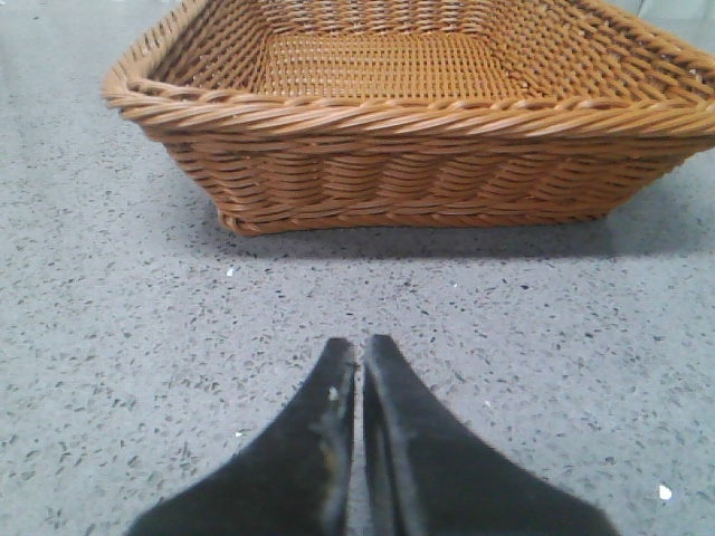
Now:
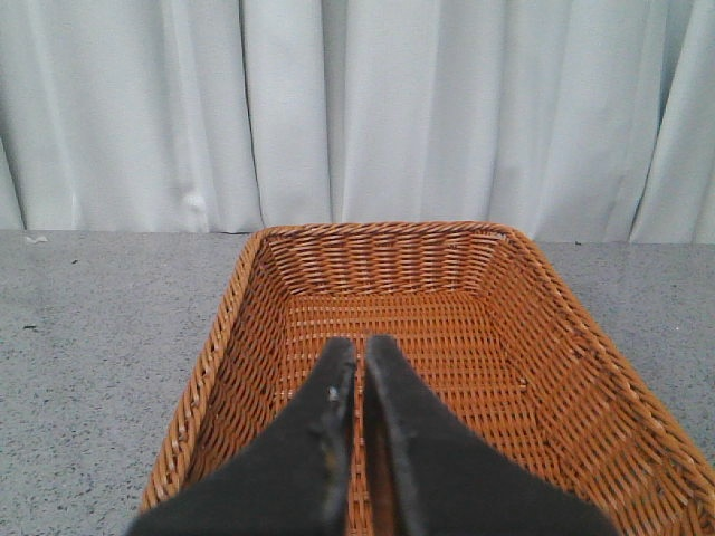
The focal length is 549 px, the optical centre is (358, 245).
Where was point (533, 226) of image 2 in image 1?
out of view
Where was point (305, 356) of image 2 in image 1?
[291, 73]
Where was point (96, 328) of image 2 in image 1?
[63, 60]
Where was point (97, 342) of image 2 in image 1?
[64, 69]
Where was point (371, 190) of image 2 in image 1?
out of view
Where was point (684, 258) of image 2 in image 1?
[695, 27]
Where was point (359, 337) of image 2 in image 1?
[349, 62]
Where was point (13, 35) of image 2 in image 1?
out of view
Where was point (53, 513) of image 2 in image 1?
[23, 173]
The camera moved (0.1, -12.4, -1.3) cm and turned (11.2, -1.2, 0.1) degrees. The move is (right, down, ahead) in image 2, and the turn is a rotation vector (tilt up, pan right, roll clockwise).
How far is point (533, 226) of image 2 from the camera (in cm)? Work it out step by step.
Same point in image 1: out of view, so can't triangulate
Estimated depth ≈ 63.7 cm
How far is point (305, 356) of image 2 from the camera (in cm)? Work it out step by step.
Same point in image 1: (291, 73)
Lens distortion: small
Corrected for the turn = (291, 73) rotated by (-11.2, 1.2, -0.1) degrees = (305, 186)
Parallax in y = 186 - 356 = -170 px
Pixels from centre = 186 - 245 = -59 px
Depth = (focal length × move down - pixels from centre × move ahead) / parallax = (549 × (-12.4) - (-59) × (-1.3)) / (-170) = (-6807.6 - 76.7) / (-170) = -6884.3 / (-170) = 40.5 cm
